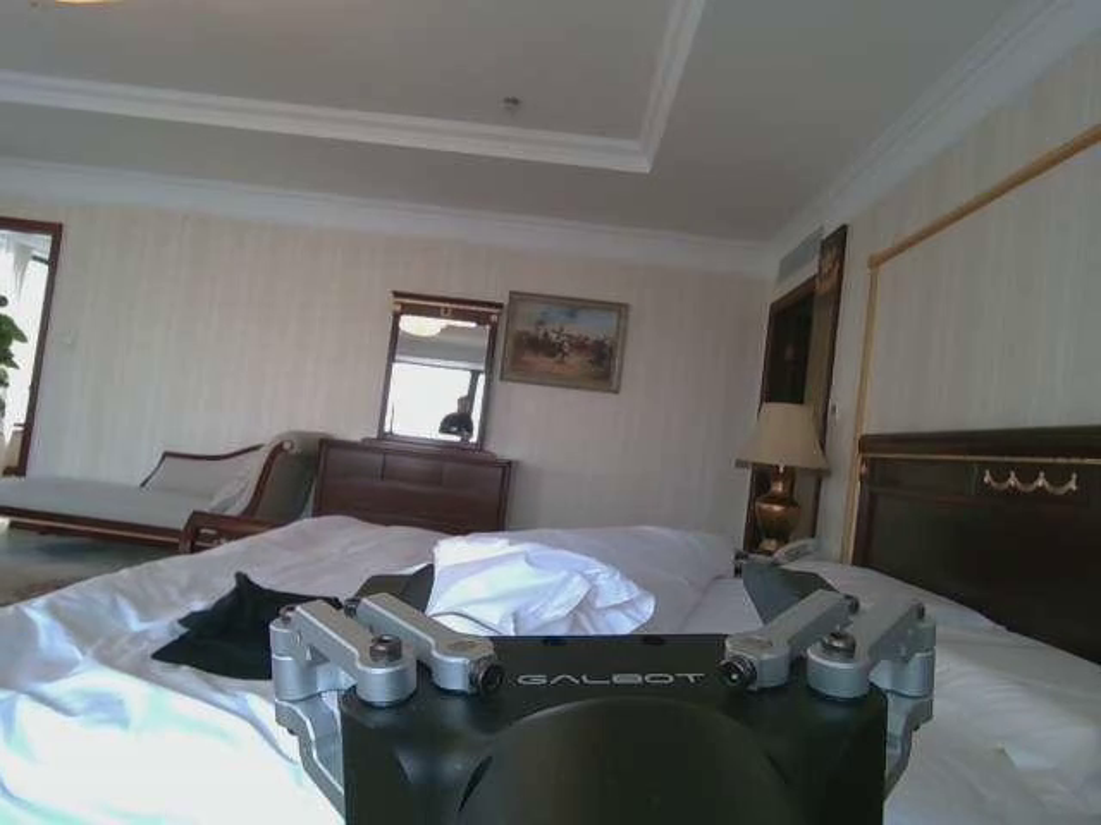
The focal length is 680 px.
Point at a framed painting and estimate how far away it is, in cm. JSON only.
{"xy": [563, 342], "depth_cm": 440.6}
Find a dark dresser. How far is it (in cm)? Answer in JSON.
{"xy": [372, 480], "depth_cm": 394.7}
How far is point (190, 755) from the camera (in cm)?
81.4
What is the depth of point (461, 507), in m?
3.923
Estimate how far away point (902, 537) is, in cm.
234.3
